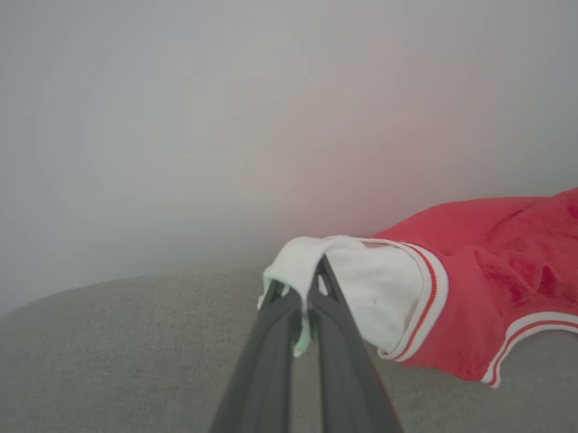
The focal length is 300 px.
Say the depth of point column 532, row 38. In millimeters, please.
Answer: 252 millimeters
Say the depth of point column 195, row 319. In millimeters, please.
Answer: 275 millimeters
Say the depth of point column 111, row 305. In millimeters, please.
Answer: 297 millimeters
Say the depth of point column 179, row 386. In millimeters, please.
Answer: 234 millimeters
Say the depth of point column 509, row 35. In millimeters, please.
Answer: 251 millimeters
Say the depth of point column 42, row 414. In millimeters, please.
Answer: 231 millimeters
